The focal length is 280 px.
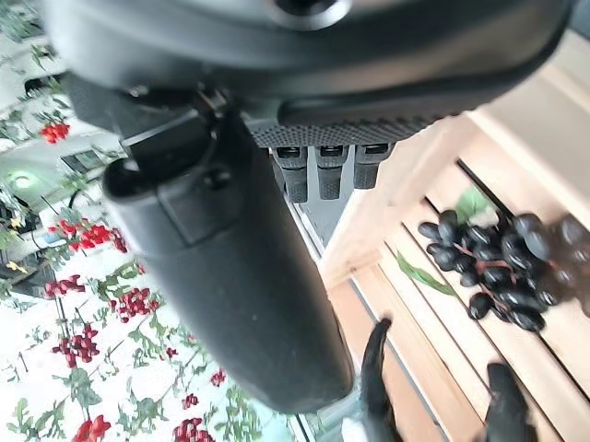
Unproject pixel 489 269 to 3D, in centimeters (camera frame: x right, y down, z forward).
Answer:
(19.9, 4.2, 28.6)

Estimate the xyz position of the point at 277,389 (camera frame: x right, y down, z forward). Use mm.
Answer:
(-5, 44, 77)

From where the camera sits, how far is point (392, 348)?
0.443m

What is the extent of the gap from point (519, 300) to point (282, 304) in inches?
11.73

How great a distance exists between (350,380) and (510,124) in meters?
0.172

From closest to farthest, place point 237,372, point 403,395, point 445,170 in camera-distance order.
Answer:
point 237,372 < point 445,170 < point 403,395

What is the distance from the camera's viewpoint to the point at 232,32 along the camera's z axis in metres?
0.044

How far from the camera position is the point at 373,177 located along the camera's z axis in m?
0.167

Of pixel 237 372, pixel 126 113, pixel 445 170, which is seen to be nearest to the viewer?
pixel 126 113

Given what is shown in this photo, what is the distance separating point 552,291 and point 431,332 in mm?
205

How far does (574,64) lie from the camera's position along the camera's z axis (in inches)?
6.65

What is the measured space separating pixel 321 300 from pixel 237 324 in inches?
0.93

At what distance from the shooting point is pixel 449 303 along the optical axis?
0.372 metres

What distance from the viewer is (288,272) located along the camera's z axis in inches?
2.54

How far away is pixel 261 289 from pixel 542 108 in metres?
0.217

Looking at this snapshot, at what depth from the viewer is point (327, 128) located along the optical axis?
8.4 cm

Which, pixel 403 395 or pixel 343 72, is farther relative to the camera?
pixel 403 395

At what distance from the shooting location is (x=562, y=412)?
11.07 inches

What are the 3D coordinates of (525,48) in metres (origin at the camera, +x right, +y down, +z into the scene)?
(0.038, -0.030, 0.046)

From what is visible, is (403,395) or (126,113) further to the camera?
(403,395)

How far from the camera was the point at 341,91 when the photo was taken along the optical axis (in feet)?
0.171

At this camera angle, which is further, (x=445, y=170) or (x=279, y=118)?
(x=445, y=170)
